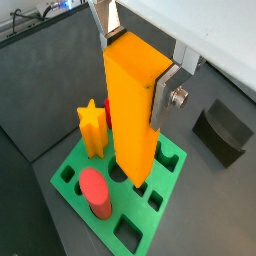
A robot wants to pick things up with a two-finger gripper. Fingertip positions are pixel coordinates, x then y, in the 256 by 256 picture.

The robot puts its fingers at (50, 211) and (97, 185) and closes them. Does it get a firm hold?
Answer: No

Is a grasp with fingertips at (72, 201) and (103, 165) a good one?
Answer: Yes

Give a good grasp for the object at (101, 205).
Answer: [[82, 208], [109, 178]]

